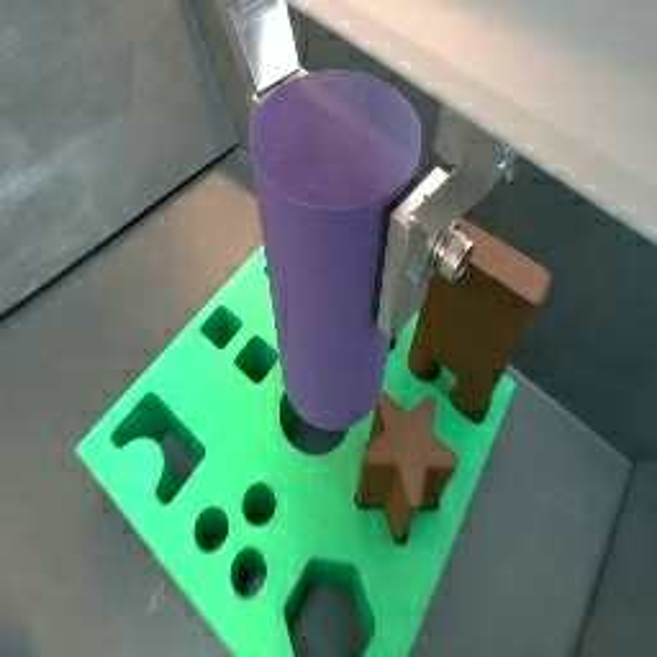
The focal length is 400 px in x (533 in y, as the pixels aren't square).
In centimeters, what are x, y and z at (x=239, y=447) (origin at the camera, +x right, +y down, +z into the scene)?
(-5.6, 6.2, 27.8)

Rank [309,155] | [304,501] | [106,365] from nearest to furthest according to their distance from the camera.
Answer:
[309,155], [304,501], [106,365]

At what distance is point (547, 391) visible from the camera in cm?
36.0

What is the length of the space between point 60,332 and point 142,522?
0.207 m

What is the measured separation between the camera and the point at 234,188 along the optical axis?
1.590ft

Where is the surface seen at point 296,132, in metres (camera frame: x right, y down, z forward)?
(-0.008, -0.045, 0.122)

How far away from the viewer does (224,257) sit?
430 millimetres

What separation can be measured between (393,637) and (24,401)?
333mm

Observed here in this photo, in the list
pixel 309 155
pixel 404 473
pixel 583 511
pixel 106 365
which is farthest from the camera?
pixel 106 365

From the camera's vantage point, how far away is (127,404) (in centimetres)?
29.1

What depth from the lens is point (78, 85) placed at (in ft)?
1.397

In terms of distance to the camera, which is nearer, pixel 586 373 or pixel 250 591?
pixel 250 591

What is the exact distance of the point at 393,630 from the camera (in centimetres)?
22.8

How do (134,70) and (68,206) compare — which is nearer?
(68,206)

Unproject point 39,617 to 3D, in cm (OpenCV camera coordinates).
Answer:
(-19.2, 14.8, 27.1)

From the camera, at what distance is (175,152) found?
0.477 m

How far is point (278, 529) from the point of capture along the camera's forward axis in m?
0.253

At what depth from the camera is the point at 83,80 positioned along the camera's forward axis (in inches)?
16.87

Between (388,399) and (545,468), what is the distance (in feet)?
0.589

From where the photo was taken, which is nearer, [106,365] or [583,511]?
[583,511]

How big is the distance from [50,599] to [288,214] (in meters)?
0.293

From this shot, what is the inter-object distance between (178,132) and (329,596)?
41.7 centimetres

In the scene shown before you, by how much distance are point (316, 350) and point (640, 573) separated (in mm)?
279
